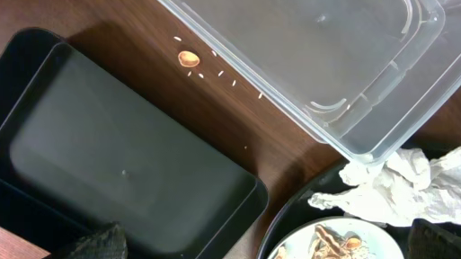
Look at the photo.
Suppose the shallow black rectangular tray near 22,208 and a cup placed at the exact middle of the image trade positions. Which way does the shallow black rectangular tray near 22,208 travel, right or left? right
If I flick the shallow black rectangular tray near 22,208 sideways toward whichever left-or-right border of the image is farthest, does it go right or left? right
